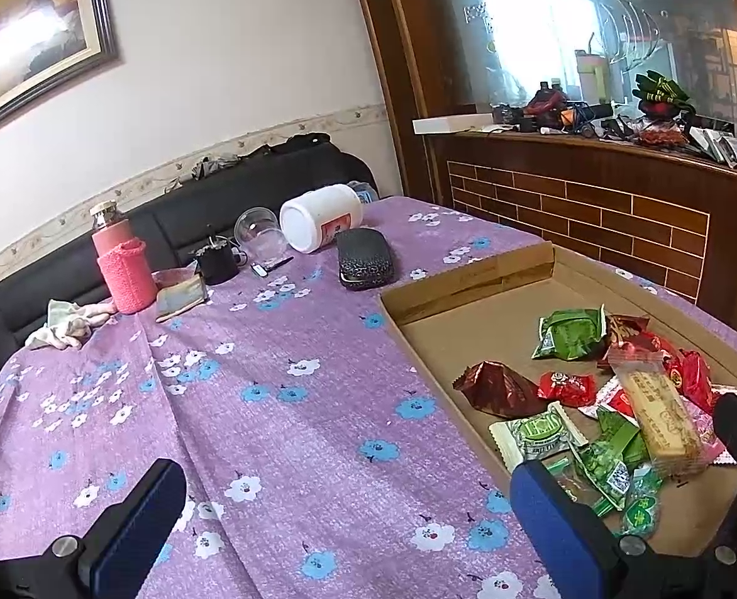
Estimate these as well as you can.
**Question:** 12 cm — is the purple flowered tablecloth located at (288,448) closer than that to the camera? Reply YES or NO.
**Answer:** NO

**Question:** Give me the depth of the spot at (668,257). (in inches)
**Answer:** 28 in

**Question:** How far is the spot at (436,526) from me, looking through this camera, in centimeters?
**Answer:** 18 cm

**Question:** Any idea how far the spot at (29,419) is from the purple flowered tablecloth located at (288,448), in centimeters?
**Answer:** 38 cm

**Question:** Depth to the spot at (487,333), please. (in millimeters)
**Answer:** 320 mm

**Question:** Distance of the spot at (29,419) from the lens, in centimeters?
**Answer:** 33 cm

